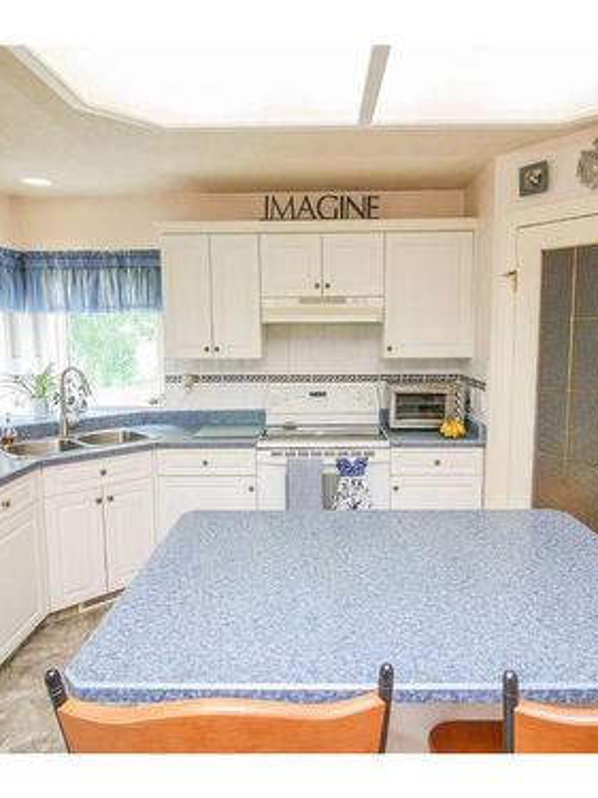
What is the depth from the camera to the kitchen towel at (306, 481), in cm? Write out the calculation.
Edges: (303, 457), (303, 511)
Real size across the line of sight ≈ 30.4 cm
Apparent size = 511 - 457 = 54 px
Focal length ≈ 510 px
Depth = focal length · real size / apparent size = 510 · 30.4 / 54 = 287.1 cm
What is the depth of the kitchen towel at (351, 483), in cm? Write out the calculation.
Edges: (351, 456), (351, 510)
Real size across the line of sight ≈ 30.9 cm
Apparent size = 510 - 456 = 54 px
Depth = focal length · real size / apparent size = 510 · 30.9 / 54 = 291.8 cm
